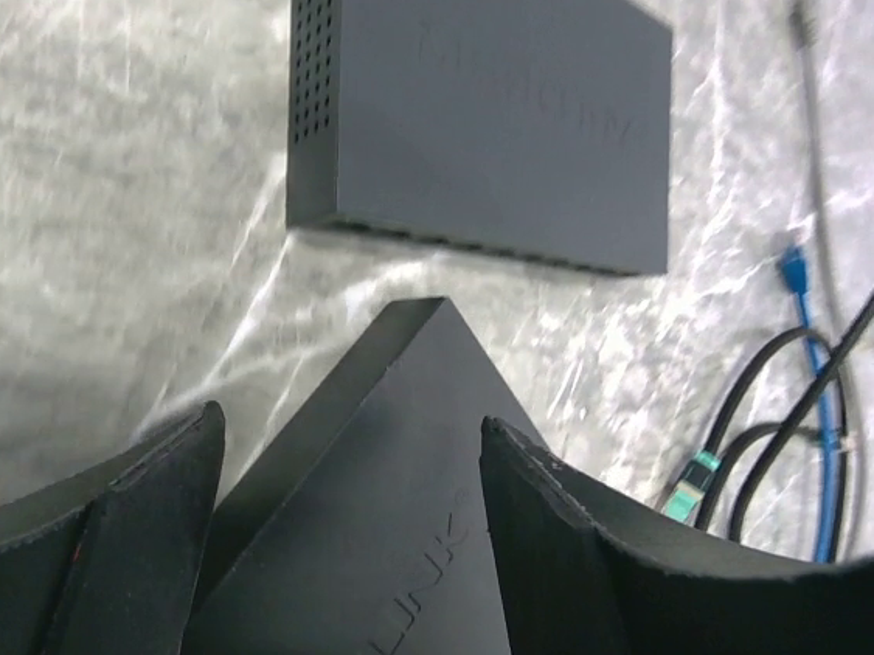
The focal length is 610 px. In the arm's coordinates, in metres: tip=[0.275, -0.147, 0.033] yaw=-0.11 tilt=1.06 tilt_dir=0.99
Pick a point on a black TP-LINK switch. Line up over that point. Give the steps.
Black TP-LINK switch: at (486, 114)
Where the gripper would land: (350, 426)
Error right in the picture ≈ 0.046 m
Error up in the picture ≈ 0.089 m
Picture right, in the arm's axes = (cos(yaw), sin(yaw)) = (cos(-0.11), sin(-0.11)) = (0.994, -0.110)
Picture up, in the arm's axes = (-sin(yaw), cos(yaw)) = (0.110, 0.994)
Move = error right × picture right + error up × picture up = 0.046 × (0.994, -0.110) + 0.089 × (0.110, 0.994) = (0.056, 0.083) m
New position = tip + move = (0.275, -0.147) + (0.056, 0.083) = (0.331, -0.064) m
Length of the move = √(0.056² + 0.083²) = 0.100 m
Lined up before the move (within 0.02 m)? 0.100 ≥ 0.02, so no
